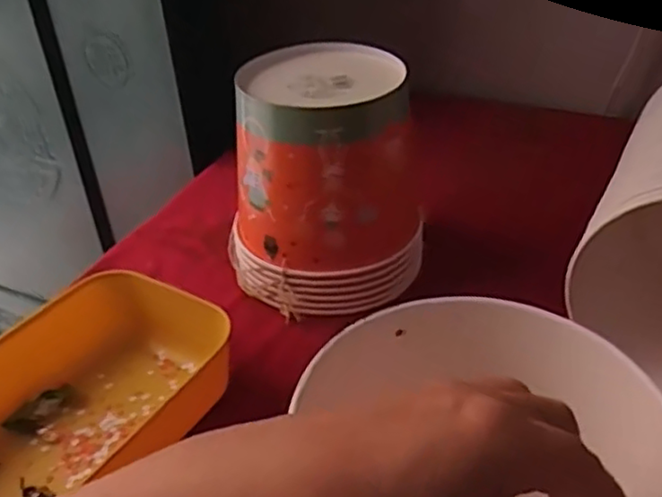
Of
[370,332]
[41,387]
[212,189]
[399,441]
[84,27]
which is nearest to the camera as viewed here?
[399,441]

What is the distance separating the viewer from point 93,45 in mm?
799

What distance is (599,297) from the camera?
22.36 inches

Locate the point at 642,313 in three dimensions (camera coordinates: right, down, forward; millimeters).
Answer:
(256, 53, 547)

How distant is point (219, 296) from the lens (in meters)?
0.573

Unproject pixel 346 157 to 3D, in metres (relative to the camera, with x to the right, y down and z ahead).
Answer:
(0.011, -0.067, 0.487)

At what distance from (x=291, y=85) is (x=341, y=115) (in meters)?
0.069

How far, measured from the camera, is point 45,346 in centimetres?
47.5

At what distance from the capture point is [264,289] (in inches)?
21.62

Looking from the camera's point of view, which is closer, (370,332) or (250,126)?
(370,332)

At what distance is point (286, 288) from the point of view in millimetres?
534

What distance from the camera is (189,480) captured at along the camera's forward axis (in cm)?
20.1

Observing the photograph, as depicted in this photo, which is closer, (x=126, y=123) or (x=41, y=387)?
(x=41, y=387)

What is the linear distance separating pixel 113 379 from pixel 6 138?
629mm

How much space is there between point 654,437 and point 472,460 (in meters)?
0.137

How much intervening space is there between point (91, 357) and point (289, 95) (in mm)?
246

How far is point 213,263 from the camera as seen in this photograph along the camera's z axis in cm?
60.9

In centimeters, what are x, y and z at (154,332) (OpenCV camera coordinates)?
(-13.3, 6.3, 50.4)

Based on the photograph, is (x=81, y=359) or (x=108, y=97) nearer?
(x=81, y=359)

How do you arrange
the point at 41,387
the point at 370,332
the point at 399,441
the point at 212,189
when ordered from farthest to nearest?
the point at 212,189 > the point at 41,387 > the point at 370,332 > the point at 399,441

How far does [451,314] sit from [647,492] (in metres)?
0.118

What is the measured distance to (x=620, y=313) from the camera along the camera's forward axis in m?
0.554

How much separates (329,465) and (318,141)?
12.57 inches
